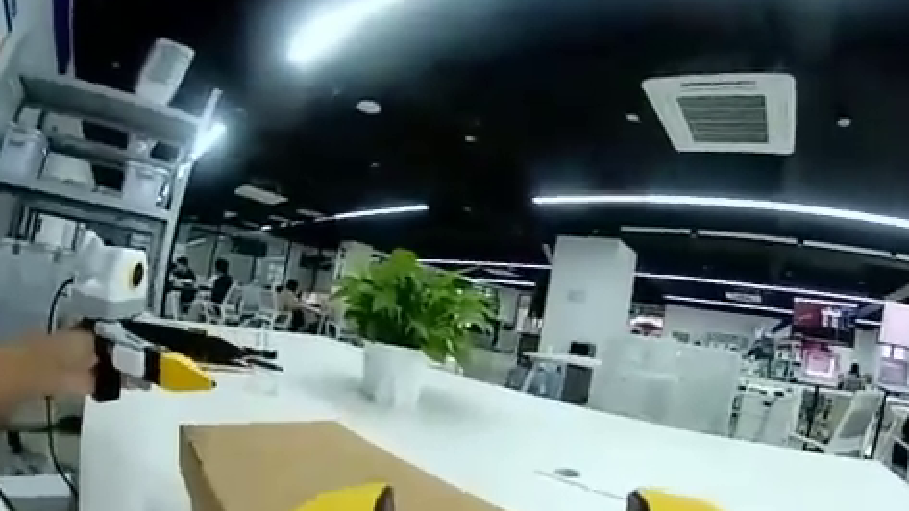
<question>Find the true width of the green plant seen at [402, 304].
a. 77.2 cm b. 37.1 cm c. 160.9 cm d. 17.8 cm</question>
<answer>d</answer>
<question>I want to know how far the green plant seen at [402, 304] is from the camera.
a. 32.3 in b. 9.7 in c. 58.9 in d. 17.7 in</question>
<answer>a</answer>
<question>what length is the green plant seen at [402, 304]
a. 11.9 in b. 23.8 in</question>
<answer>a</answer>
